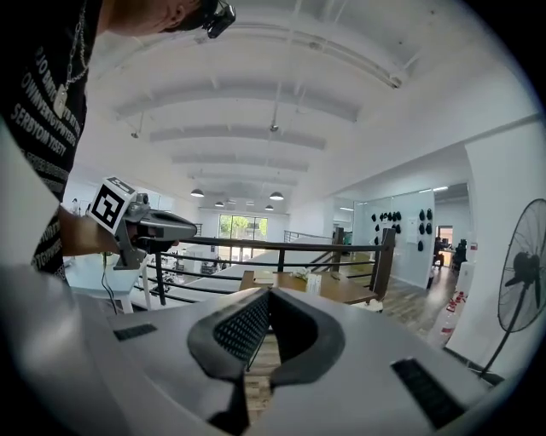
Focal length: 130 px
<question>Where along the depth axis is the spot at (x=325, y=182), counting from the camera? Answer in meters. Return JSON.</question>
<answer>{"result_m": 3.476}</answer>
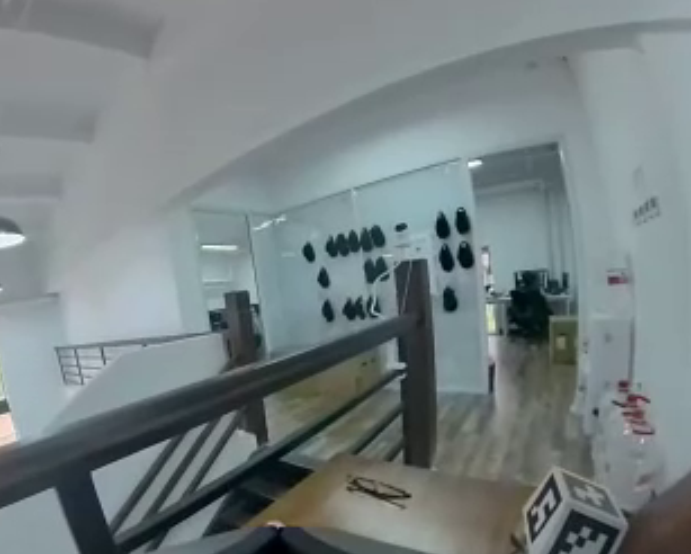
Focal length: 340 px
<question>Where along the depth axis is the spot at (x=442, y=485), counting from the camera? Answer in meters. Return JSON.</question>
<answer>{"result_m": 0.647}</answer>
